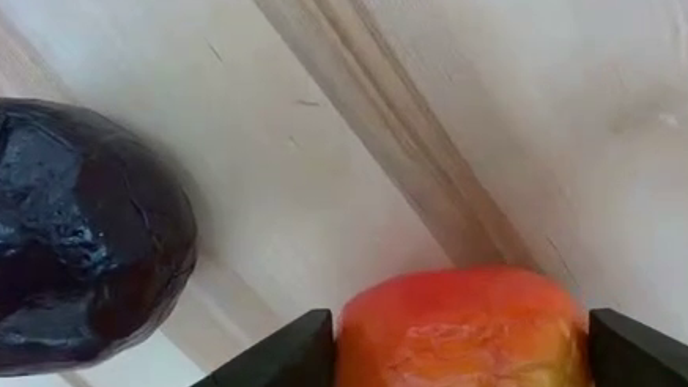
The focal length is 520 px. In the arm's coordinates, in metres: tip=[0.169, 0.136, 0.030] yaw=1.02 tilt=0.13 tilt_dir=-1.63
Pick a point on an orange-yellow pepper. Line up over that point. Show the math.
Orange-yellow pepper: pixel (463, 376)
Spot straight below the gripper: (461, 330)
Error right in the picture ≈ 0.001 m
Error up in the picture ≈ 0.001 m
Picture right, in the arm's axes = (cos(yaw), sin(yaw)) = (cos(1.02), sin(1.02)) = (0.523, 0.852)
Picture up, in the arm's axes = (-sin(yaw), cos(yaw)) = (-0.852, 0.523)
Move = error right × picture right + error up × picture up = 0.001 × (0.523, 0.852) + 0.001 × (-0.852, 0.523) = (0.000, 0.001) m
New position = tip + move = (0.169, 0.136) + (0.000, 0.001) = (0.169, 0.137) m
Length of the move = √(0.000² + 0.001²) = 0.001 m
Already lined up (within 0.02 m)? 0.001 < 0.02, so yes
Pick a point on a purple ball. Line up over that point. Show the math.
Purple ball: pixel (44, 235)
Spot straight below the gripper: (461, 330)
Error right in the picture ≈ -0.080 m
Error up in the picture ≈ 0.023 m
Picture right, in the arm's axes = (cos(yaw), sin(yaw)) = (cos(1.02), sin(1.02)) = (0.523, 0.852)
Picture up, in the arm's axes = (-sin(yaw), cos(yaw)) = (-0.852, 0.523)
Move = error right × picture right + error up × picture up = -0.080 × (0.523, 0.852) + 0.023 × (-0.852, 0.523) = (-0.061, -0.056) m
New position = tip + move = (0.169, 0.136) + (-0.061, -0.056) = (0.108, 0.080) m
Length of the move = √((-0.061)² + (-0.056)²) = 0.083 m
Already lined up (within 0.02 m)? 0.083 ≥ 0.02, so no
